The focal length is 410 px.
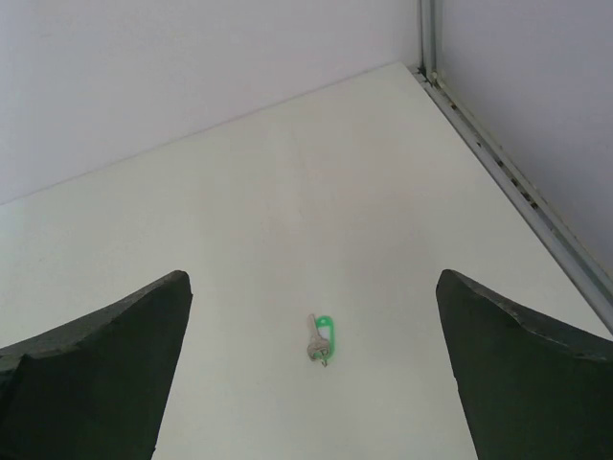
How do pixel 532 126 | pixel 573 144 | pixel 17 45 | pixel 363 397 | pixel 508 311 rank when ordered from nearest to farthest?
pixel 508 311 < pixel 363 397 < pixel 573 144 < pixel 532 126 < pixel 17 45

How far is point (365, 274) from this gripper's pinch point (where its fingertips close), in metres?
0.34

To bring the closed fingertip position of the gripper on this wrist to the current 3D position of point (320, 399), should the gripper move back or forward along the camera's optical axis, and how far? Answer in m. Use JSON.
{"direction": "forward", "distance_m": 0.255}

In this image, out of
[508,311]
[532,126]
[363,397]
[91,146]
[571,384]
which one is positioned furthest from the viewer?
[91,146]

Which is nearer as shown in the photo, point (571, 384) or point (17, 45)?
point (571, 384)

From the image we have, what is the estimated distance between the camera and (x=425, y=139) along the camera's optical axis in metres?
0.58

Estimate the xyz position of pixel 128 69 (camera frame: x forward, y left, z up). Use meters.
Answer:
(0.626, 0.268, 0.242)

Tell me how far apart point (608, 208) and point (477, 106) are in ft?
0.89

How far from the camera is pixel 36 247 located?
0.65 meters

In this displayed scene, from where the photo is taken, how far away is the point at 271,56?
0.66 meters

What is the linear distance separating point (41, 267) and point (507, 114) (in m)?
0.70

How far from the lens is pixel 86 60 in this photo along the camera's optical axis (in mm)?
603

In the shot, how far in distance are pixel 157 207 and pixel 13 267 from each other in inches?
9.35

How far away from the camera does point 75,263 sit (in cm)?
60.7

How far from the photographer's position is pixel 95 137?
695 millimetres

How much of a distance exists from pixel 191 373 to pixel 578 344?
1.437ft

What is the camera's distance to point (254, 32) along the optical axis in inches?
24.64

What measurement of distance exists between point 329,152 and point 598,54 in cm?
34.6

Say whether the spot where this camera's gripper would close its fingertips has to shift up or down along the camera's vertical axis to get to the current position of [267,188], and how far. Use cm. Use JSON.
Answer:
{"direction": "up", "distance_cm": 7.8}

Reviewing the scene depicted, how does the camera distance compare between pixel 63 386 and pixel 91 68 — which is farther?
pixel 91 68

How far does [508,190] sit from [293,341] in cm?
32.9

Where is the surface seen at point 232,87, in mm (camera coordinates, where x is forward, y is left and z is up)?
(685, 123, 235)

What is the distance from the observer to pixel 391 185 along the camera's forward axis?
0.55m

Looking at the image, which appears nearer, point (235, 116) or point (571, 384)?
point (571, 384)

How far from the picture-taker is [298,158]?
0.62 m

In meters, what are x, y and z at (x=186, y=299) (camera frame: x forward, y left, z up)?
(0.145, 0.042, -0.024)

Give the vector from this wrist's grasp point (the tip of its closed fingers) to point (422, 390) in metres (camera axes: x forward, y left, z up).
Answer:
(0.236, -0.108, -0.135)
